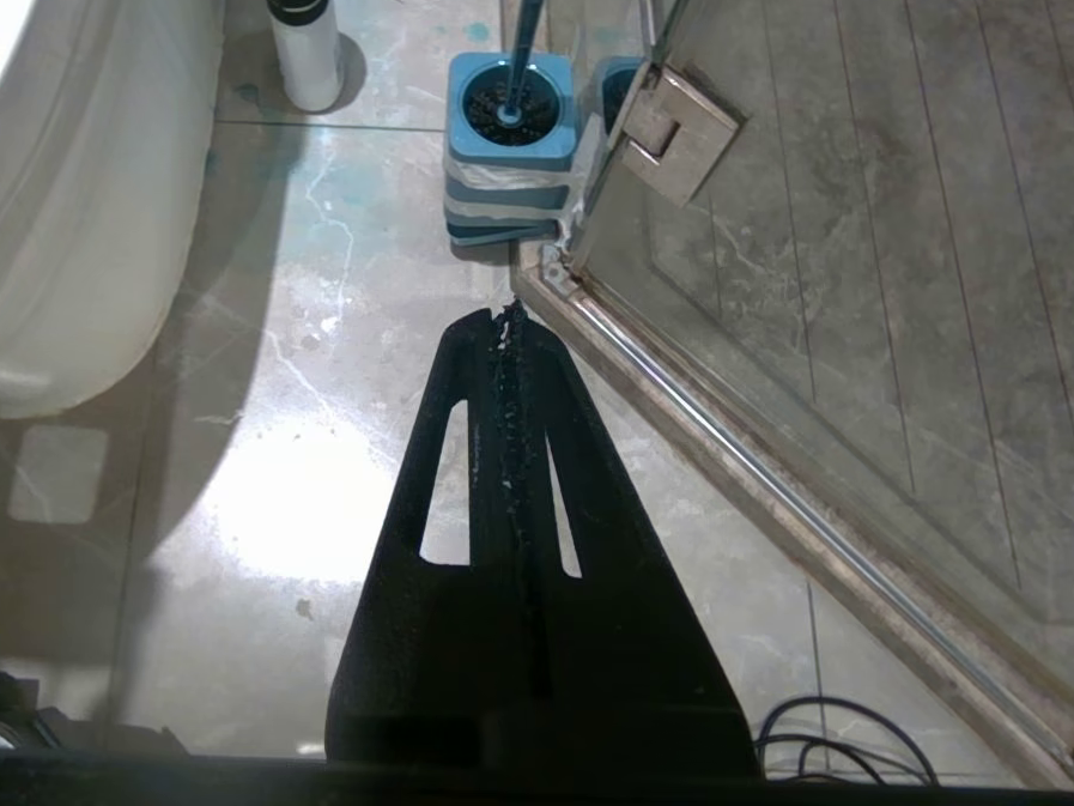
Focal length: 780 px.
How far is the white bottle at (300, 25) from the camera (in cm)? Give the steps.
True size ~ 5.5 cm
Endpoints: (273, 30), (335, 20)
Size in pixels = sqrt((335 - 273)**2 + (30 - 20)**2) = 63 px
Depth = focal length * true size / size in pixels = 780 * 5.5 / 63 = 68.1 cm
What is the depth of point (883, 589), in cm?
59.3
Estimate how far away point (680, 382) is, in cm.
64.2
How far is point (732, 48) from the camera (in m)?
0.382
